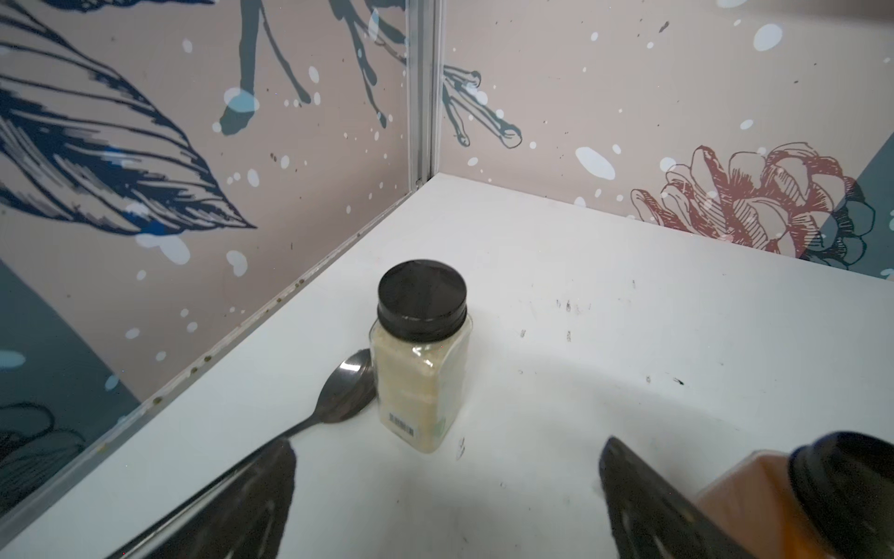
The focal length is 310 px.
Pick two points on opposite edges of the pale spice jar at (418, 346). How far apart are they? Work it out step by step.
Physical span: about 10.7 cm
Opposite edges: (407, 443), (429, 260)
Apparent span = sqrt((429 - 407)^2 + (443 - 260)^2) = 184 px
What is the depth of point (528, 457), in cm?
19.6
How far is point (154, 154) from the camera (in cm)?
22.1
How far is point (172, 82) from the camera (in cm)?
21.8
